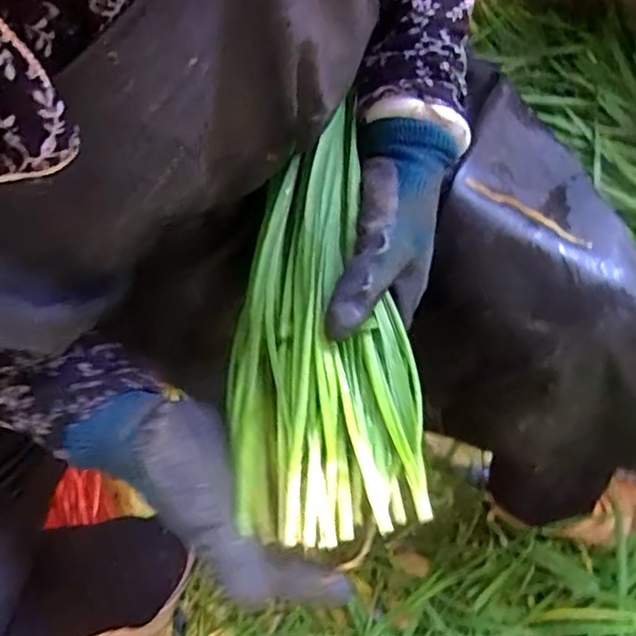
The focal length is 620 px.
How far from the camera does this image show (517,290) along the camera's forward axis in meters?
0.440

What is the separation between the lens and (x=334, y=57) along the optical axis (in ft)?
1.033

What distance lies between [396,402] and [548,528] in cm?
48.9

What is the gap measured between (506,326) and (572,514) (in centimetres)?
38.9

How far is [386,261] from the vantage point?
0.354m

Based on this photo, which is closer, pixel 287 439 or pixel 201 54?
pixel 201 54

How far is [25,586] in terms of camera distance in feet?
1.502

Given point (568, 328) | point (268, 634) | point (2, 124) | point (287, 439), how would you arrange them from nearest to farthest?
1. point (2, 124)
2. point (287, 439)
3. point (568, 328)
4. point (268, 634)

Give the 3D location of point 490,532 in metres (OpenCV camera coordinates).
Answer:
(0.207, 0.257, 0.749)

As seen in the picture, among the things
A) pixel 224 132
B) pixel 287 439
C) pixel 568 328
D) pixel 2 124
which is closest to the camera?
pixel 2 124

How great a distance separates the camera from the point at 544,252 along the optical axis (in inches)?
16.71

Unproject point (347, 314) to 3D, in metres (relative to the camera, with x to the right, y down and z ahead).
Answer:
(0.017, -0.002, 0.354)

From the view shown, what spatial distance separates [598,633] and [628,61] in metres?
0.728

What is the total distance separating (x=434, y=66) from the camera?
37.8 centimetres

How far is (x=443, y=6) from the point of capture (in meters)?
0.380

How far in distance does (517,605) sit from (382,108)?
62.4 cm

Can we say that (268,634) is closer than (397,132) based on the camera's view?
No

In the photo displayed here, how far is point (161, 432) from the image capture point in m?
0.351

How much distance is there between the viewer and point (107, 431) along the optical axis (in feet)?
1.144

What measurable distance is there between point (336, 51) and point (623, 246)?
25.2 cm

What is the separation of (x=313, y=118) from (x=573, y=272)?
0.213 metres

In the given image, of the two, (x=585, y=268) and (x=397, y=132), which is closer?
(x=397, y=132)

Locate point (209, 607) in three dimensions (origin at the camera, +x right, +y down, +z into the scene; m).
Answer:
(-0.131, 0.349, 0.752)
